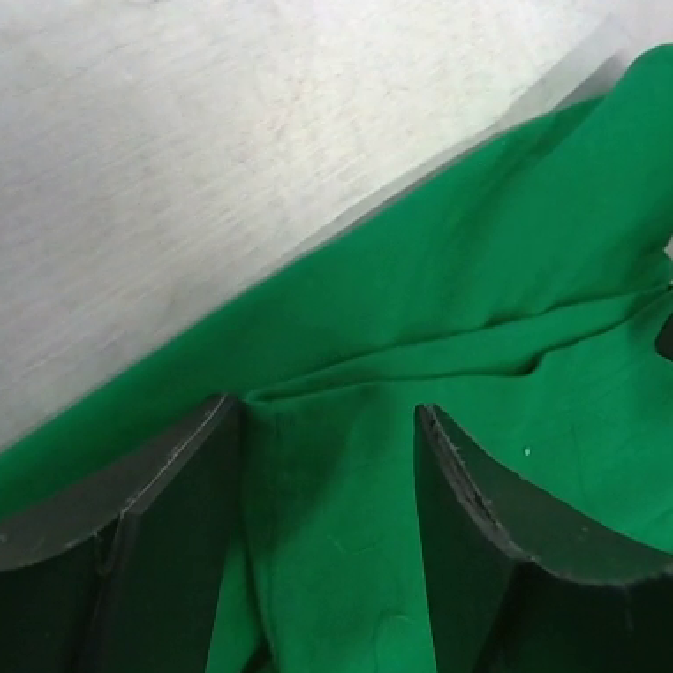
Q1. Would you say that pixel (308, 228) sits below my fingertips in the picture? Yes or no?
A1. no

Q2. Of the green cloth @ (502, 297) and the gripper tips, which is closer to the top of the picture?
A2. the green cloth @ (502, 297)

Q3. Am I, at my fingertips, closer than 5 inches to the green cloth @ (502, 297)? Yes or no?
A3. yes

